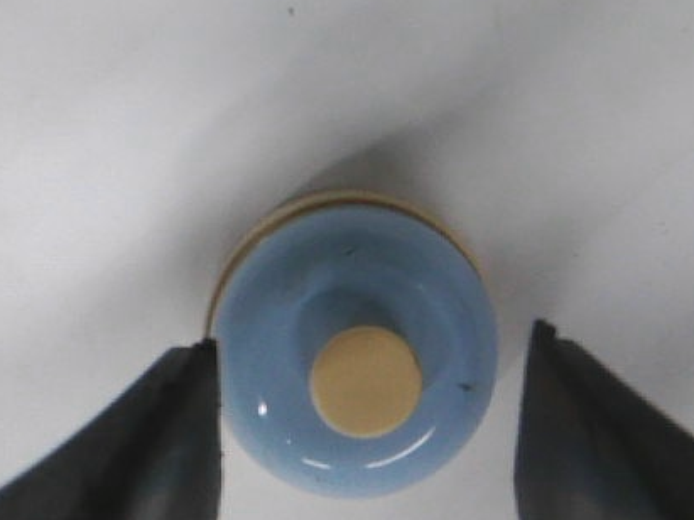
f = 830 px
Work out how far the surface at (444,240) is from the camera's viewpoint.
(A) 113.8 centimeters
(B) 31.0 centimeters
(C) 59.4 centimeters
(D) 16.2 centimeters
D

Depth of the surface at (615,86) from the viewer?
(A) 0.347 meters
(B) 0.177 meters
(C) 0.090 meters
B

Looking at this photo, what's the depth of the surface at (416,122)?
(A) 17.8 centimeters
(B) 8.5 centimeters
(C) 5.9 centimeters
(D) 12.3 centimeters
A

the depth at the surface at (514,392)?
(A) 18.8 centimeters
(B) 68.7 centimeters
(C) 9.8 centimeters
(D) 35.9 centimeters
A

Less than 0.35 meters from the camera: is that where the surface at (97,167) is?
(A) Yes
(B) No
A

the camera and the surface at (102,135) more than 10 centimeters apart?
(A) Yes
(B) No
A

